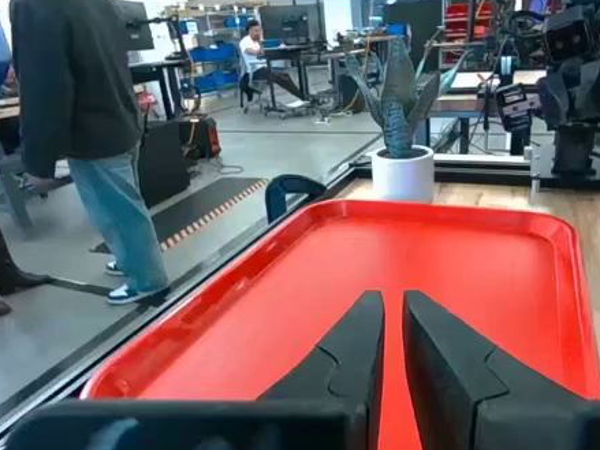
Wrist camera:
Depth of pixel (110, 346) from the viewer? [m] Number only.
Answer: 0.41
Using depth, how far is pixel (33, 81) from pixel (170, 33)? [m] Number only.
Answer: 3.86
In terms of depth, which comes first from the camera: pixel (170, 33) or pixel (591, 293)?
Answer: pixel (591, 293)
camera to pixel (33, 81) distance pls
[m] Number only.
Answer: 1.67
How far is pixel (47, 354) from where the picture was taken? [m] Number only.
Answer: 2.03
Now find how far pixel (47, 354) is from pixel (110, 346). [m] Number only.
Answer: 1.92
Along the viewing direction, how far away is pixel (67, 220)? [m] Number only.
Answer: 3.57
